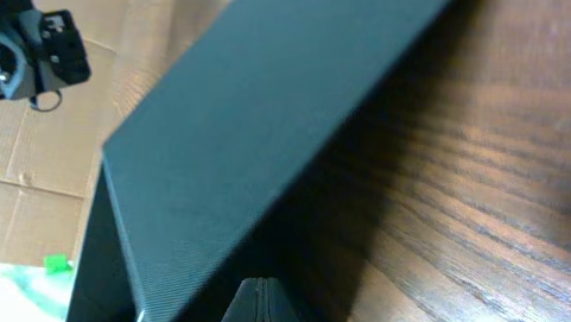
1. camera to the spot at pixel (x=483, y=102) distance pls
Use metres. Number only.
0.131
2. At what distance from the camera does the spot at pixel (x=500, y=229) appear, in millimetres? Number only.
120
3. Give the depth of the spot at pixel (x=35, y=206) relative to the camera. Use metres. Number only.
0.950
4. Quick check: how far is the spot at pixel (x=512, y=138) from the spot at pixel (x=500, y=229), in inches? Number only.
1.1
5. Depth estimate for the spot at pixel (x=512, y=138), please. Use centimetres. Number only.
12.2
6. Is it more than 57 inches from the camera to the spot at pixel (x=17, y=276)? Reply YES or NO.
NO
